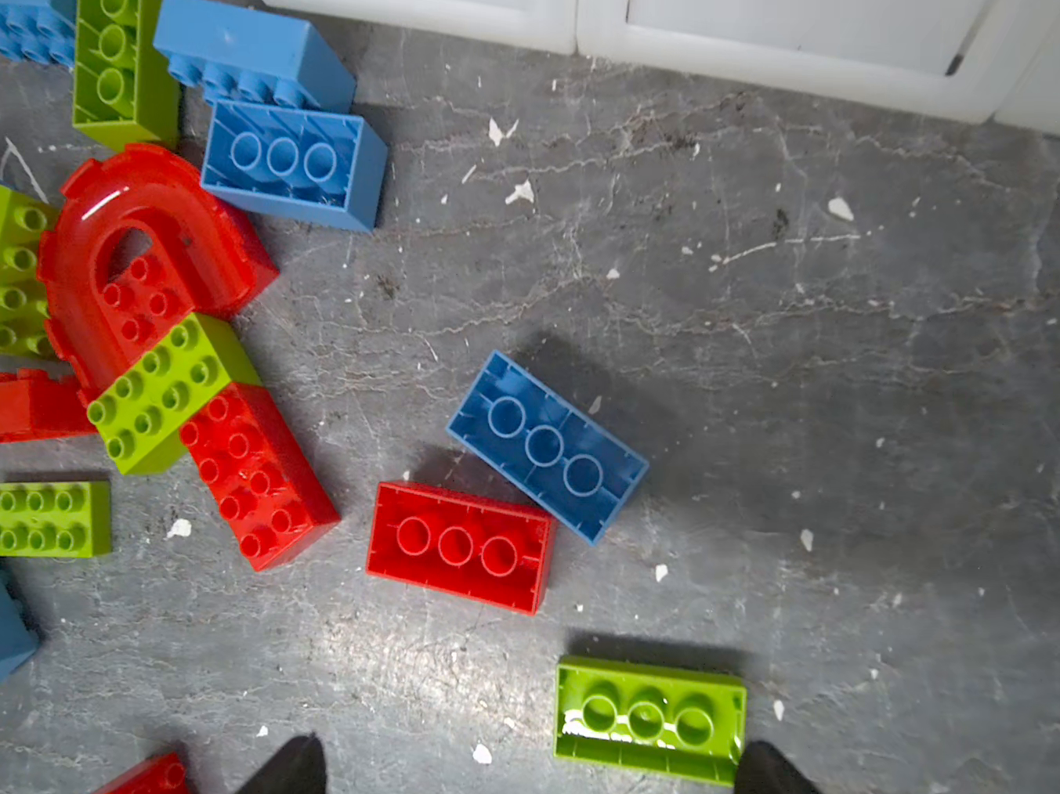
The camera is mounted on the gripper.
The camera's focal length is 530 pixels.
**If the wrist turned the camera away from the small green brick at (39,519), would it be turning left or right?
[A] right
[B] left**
A

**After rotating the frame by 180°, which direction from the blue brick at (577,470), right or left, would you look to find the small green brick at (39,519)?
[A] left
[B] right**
B

